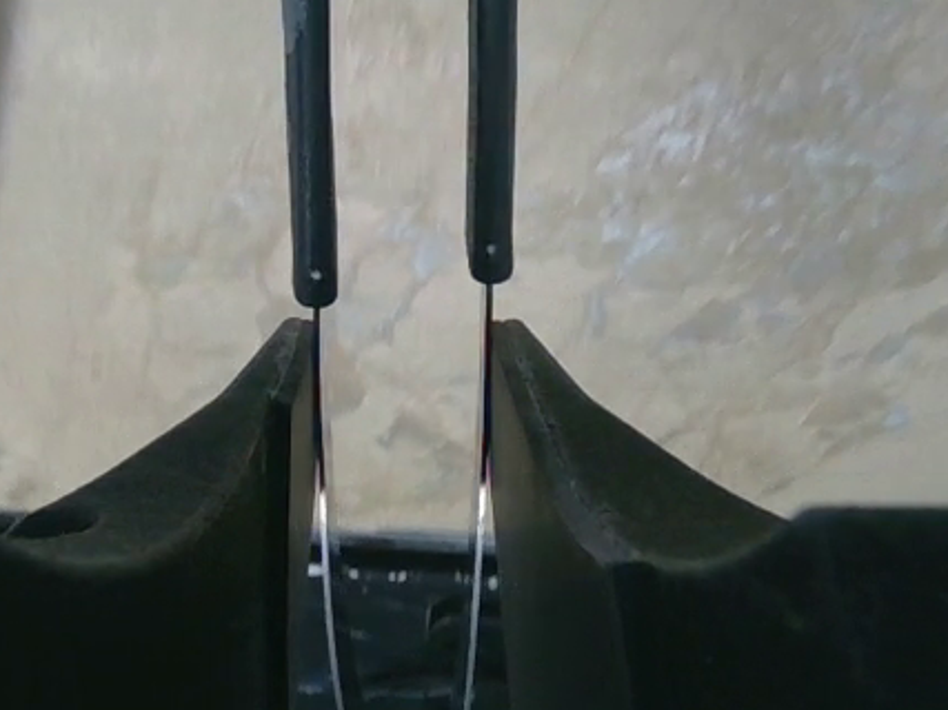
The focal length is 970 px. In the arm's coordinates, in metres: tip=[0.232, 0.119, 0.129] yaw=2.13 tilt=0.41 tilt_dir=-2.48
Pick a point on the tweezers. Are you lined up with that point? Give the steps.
Tweezers: pixel (309, 147)
Where the gripper would land: (431, 79)
Offset right in the image ≈ -0.010 m
Offset up in the image ≈ 0.039 m, ignoring height (the point only appears below the landing spot because of the viewpoint)
Image right, in the arm's axes = (cos(yaw), sin(yaw)) = (cos(2.13), sin(2.13)) = (-0.531, 0.848)
Image up, in the arm's axes = (-sin(yaw), cos(yaw)) = (-0.848, -0.531)
Move = offset right × image right + offset up × image up = -0.010 × (-0.531, 0.848) + 0.039 × (-0.848, -0.531) = (-0.028, -0.029) m
New position = tip + move = (0.232, 0.119) + (-0.028, -0.029) = (0.204, 0.090) m
Length of the move = √((-0.028)² + (-0.029)²) = 0.040 m
Lined up (within 0.02 m)? 0.040 ≥ 0.02, so no
